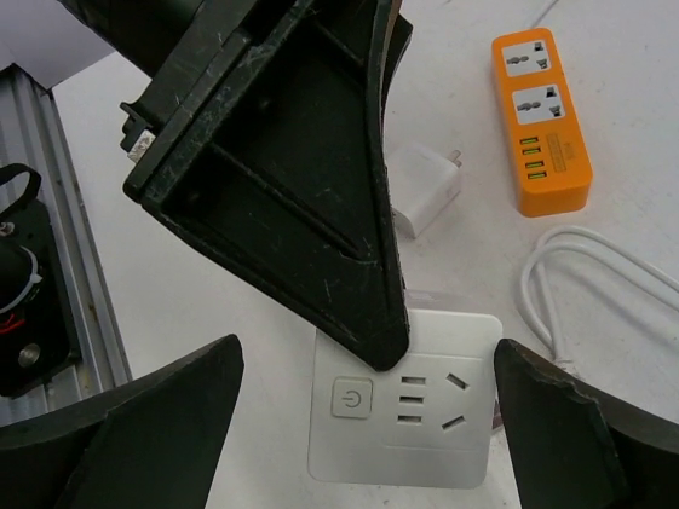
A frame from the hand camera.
For someone standing across from the camera and looking straight back at it, is the orange power strip at (542,120) to the left or right of the white charger at (424,188)?
1. right 2. left
Answer:
2. left
Moving sideways at a steady speed, the orange power strip at (542,120) would exit the picture slowest by heading which way, right or left?
1. left 2. right
Answer:
1. left
